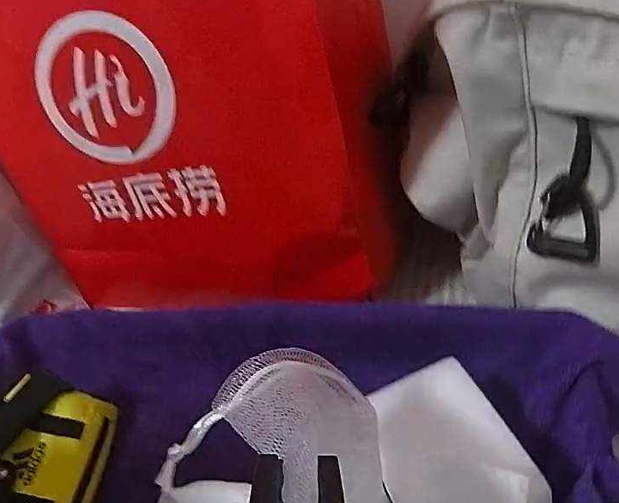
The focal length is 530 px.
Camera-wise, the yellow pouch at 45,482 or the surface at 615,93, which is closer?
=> The surface at 615,93 is closer.
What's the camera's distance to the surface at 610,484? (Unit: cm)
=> Somewhere near 14.9 cm.
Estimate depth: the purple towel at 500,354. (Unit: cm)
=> It's about 22.6 cm away.
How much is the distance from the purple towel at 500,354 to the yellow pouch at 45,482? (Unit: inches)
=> Approximately 8.8 in.
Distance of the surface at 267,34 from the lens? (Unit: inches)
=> Maybe 8.2 in.
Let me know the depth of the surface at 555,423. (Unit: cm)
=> That's 19.0 cm.
